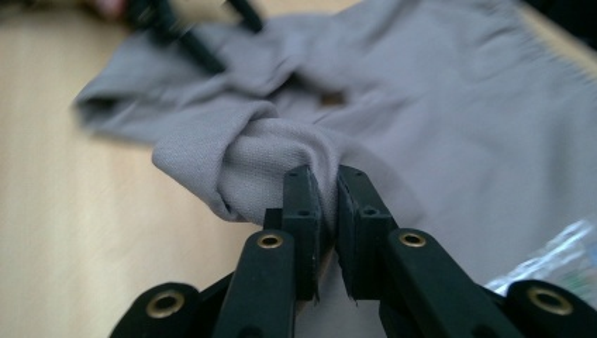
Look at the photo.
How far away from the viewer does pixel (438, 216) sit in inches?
8.6 inches
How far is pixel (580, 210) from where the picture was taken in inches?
9.3 inches
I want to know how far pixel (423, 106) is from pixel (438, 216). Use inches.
4.3 inches
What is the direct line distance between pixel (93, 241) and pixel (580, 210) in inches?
13.7 inches
